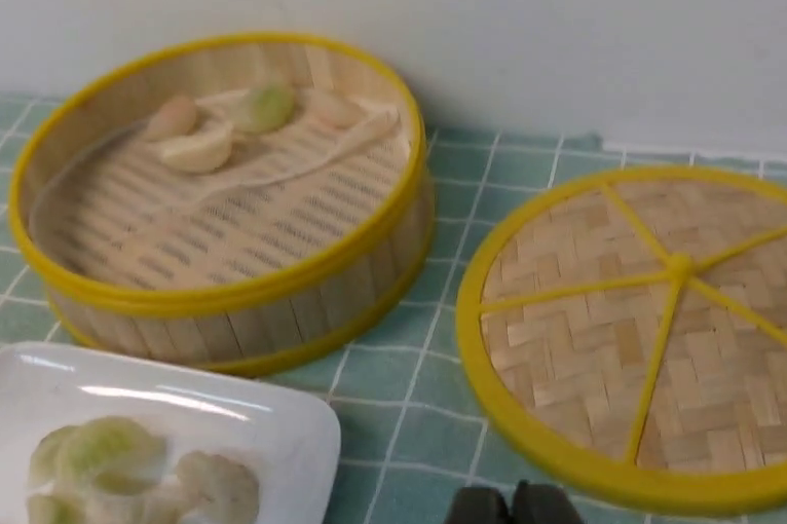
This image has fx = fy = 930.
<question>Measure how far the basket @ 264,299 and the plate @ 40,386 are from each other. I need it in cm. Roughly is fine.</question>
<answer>15 cm</answer>
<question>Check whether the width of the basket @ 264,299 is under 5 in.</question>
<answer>no</answer>
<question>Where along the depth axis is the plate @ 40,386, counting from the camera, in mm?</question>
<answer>553 mm</answer>
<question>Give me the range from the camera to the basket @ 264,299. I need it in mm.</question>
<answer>518 mm</answer>
